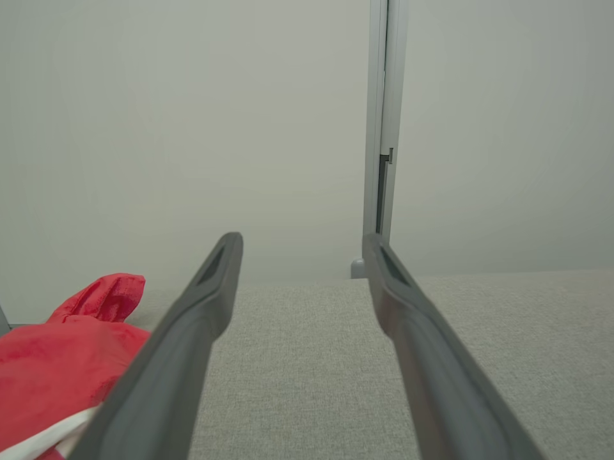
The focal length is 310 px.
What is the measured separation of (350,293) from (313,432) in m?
0.205

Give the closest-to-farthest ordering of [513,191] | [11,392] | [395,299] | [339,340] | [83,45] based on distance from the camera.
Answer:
[395,299]
[11,392]
[339,340]
[83,45]
[513,191]

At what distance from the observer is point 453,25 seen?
575 millimetres

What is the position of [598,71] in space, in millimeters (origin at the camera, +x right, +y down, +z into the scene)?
(597, -325, 595)

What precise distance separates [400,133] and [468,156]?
160mm

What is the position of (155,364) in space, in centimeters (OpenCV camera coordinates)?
(-3.0, 2.7, 6.3)

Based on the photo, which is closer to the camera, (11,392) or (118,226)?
(11,392)

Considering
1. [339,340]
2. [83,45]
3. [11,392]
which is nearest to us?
[11,392]

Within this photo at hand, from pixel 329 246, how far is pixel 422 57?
0.450 meters

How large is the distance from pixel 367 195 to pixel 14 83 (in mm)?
778

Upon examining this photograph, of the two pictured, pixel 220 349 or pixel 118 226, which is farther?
pixel 118 226

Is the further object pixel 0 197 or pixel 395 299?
pixel 0 197

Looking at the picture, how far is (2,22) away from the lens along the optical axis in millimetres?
566

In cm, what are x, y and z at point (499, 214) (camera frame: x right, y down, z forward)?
(45.6, -3.5, 72.7)

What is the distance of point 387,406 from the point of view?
0.259 meters

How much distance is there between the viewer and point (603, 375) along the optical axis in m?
0.266

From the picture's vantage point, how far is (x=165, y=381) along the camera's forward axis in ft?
0.201

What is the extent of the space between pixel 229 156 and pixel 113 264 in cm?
41.8

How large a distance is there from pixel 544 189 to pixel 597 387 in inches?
22.86

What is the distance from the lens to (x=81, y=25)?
0.572m

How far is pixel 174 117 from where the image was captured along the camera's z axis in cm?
64.4

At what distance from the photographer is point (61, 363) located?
225 mm

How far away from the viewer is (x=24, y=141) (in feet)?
2.174
